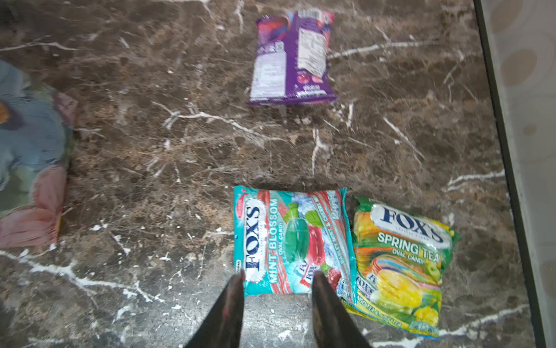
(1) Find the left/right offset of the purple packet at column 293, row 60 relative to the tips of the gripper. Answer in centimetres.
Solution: right: 2.7 centimeters
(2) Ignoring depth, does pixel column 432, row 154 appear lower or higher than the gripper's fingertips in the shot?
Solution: higher
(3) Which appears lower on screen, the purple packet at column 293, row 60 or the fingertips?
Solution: the fingertips
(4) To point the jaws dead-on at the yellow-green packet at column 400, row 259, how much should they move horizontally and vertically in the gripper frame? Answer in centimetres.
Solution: right: 14.5 centimeters / down: 10.0 centimeters
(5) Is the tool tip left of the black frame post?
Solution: yes
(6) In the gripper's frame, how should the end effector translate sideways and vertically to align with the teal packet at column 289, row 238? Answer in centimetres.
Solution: right: 1.6 centimeters / down: 8.9 centimeters
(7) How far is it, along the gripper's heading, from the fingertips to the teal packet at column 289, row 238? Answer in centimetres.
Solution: 11.9 centimeters
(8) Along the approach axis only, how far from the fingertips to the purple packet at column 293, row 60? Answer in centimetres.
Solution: 26.3 centimeters
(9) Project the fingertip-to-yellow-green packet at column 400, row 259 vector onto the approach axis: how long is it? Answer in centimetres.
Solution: 9.8 centimeters
